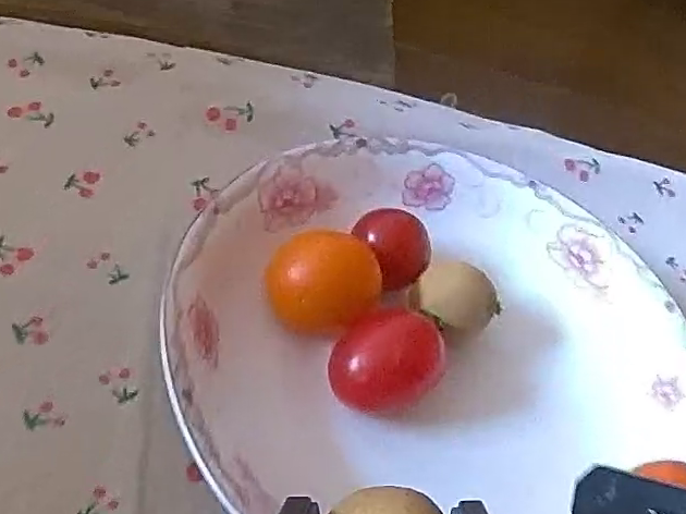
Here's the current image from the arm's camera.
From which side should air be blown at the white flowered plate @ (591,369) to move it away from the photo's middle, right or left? left
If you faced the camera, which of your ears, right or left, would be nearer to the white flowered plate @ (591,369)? left
